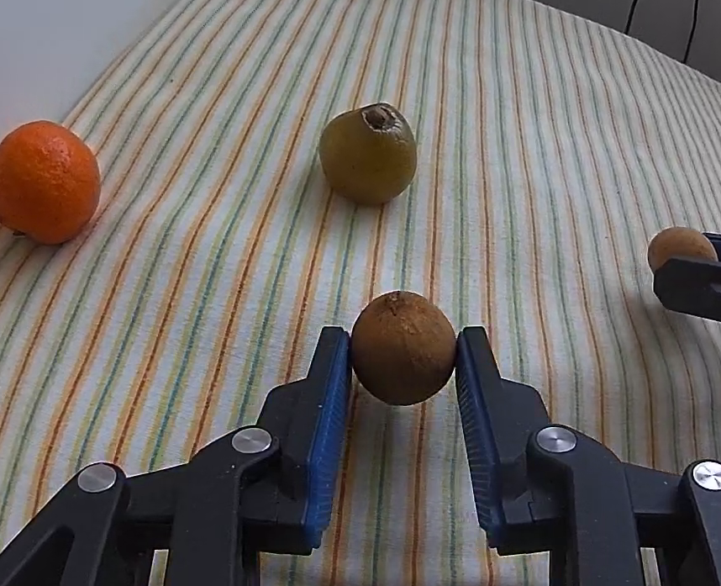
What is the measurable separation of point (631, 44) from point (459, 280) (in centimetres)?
24.9

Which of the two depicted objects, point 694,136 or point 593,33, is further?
point 593,33

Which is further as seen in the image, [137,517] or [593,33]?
[593,33]

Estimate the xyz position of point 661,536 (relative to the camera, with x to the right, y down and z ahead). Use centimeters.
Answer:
(4.6, 4.1, 6.6)

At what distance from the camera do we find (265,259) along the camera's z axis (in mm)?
157

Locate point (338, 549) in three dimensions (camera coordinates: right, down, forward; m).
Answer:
(-0.006, 0.062, 0.114)

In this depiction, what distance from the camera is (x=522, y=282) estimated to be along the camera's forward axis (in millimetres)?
170

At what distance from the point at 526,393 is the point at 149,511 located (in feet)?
0.233

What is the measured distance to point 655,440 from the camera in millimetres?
141

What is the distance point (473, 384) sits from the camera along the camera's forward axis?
101 mm

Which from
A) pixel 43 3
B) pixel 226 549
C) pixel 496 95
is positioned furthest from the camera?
pixel 496 95

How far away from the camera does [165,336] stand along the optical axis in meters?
0.139

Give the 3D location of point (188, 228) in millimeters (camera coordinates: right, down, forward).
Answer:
(-55, -19, 158)

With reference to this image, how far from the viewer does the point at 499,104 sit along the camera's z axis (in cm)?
22.1

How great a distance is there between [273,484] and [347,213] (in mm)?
111

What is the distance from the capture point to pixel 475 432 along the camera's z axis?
0.091 metres

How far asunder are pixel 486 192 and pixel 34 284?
16.1 centimetres

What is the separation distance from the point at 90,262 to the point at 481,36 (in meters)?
0.226

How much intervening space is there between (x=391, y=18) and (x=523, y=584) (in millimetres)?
259

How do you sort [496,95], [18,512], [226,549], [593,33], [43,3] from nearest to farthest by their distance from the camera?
1. [226,549]
2. [18,512]
3. [43,3]
4. [496,95]
5. [593,33]

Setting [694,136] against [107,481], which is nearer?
[107,481]

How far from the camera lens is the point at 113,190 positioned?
163 millimetres

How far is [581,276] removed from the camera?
0.176m
